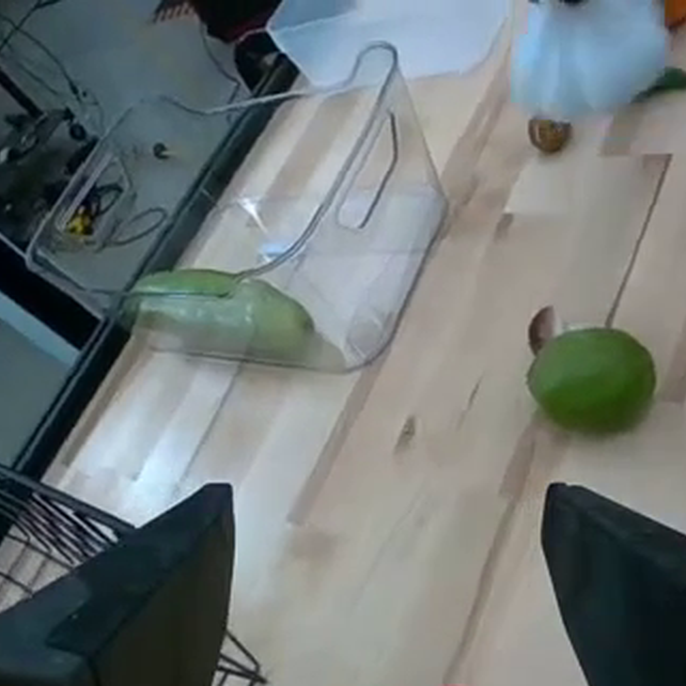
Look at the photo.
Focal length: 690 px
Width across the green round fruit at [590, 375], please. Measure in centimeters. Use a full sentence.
The estimated width of the green round fruit at [590, 375] is 5.2 centimeters.
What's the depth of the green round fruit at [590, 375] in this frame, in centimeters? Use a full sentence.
The green round fruit at [590, 375] lies at roughly 29.4 centimeters from the camera.
